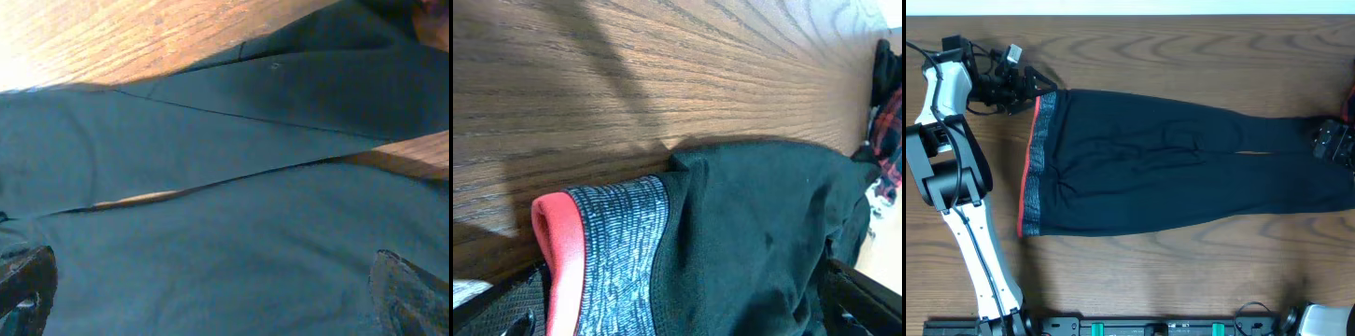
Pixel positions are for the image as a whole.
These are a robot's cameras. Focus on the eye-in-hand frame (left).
Measured from the camera, the black leg fabric seen at 245,151 is 217 mm away.
Compared with the fingertips, the black leg fabric seen at 245,151 sits off to the side by 21 mm to the right.
